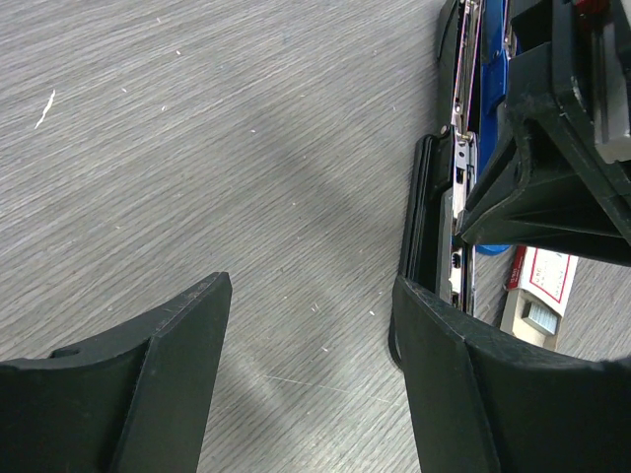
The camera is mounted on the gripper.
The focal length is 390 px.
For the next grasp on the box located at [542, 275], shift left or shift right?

right

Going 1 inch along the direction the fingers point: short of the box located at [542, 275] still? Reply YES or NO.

YES

